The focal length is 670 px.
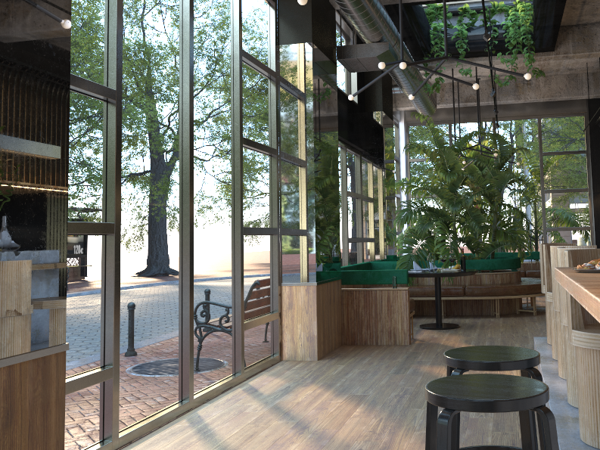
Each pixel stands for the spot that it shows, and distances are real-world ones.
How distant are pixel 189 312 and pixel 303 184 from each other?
2.29 meters

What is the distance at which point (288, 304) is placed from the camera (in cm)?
698

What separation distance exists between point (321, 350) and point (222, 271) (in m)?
1.73

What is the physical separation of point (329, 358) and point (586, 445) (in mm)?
3870

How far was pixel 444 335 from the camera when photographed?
8224 millimetres

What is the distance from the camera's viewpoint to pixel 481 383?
2.31 meters

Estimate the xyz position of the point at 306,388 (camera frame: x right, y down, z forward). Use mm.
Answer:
(60, 1332, 5633)

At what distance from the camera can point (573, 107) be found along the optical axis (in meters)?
13.7

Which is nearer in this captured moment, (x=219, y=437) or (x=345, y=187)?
(x=219, y=437)

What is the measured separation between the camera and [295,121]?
6995 millimetres

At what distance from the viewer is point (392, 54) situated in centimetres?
788

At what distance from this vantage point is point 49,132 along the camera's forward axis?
3.05m

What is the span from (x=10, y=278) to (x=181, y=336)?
2376 millimetres

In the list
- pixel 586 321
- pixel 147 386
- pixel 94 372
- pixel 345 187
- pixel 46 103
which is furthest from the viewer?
pixel 345 187

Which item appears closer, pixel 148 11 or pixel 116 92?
pixel 116 92

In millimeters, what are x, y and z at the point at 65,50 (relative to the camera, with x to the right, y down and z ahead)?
(-1064, -800, 3146)

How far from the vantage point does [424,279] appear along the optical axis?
1041 cm

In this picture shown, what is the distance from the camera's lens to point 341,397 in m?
5.25

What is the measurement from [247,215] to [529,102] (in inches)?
363

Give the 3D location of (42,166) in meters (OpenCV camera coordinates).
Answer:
(-1.10, -0.25, 3.01)

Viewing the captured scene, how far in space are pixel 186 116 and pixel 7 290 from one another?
259 centimetres

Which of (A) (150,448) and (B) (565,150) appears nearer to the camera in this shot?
(A) (150,448)

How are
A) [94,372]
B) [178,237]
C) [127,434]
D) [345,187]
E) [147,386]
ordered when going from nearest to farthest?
1. [94,372]
2. [127,434]
3. [147,386]
4. [178,237]
5. [345,187]
